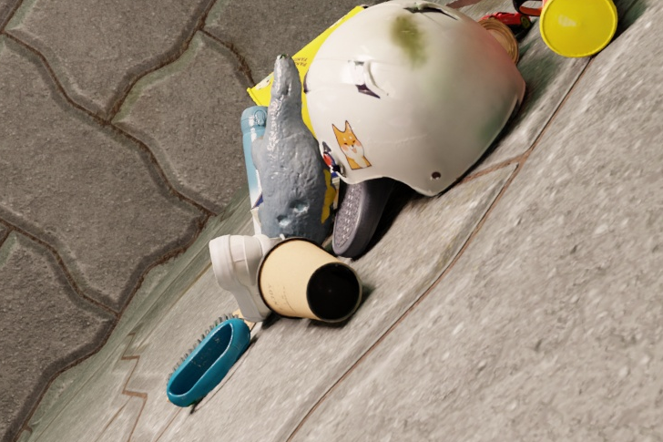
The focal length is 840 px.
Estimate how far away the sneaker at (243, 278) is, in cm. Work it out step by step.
Edges: (248, 235), (248, 321)
Actual size across the line of sight ≈ 11.0 cm
Size in pixels = 321 − 235 = 86 px
Distance = focal length × actual size / size in pixels = 840 × 11.0 / 86 = 107.4 cm
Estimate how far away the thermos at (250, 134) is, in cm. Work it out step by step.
Edges: (260, 106), (254, 233)
Actual size across the line of sight ≈ 21.1 cm
Size in pixels = √((260 − 254)² + (233 − 106)²) = 127 px
Distance = focal length × actual size / size in pixels = 840 × 21.1 / 127 = 139.6 cm
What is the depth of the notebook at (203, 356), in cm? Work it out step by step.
Edges: (245, 321), (171, 403)
Actual size across the line of sight ≈ 16.6 cm
Size in pixels = √((245 − 171)² + (403 − 321)²) = 110 px
Distance = focal length × actual size / size in pixels = 840 × 16.6 / 110 = 126.8 cm
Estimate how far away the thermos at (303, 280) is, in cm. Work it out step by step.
Edges: (257, 286), (362, 286)
Actual size across the line of sight ≈ 11.3 cm
Size in pixels = 362 − 257 = 105 px
Distance = focal length × actual size / size in pixels = 840 × 11.3 / 105 = 90.4 cm
